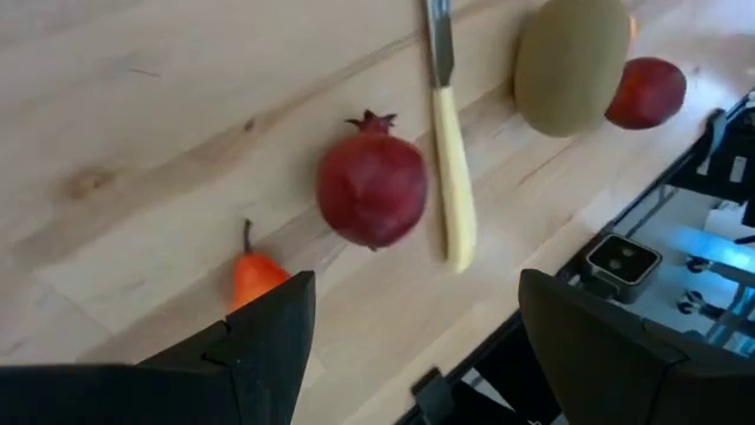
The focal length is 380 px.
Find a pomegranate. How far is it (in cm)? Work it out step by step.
Position in the image: (371, 172)
Edges: (322, 214), (418, 150)
Span in the image = sqrt((418 - 322)^2 + (214 - 150)^2) = 115 px
Physical span ≈ 4.4 cm
Distance from the camera = focal length * physical span / span in the image = 380 * 4.4 / 115 = 14.5 cm
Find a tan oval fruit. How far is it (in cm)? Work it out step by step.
Position in the image: (578, 31)
Edges: (516, 68), (622, 68)
Span in the image = 622 - 516 = 106 px
Physical span ≈ 5.2 cm
Distance from the camera = focal length * physical span / span in the image = 380 * 5.2 / 106 = 18.6 cm
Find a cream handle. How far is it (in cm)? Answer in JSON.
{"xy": [454, 170], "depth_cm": 20.1}
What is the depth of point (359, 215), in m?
0.141
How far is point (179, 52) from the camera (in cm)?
12.3
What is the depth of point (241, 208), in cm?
15.3
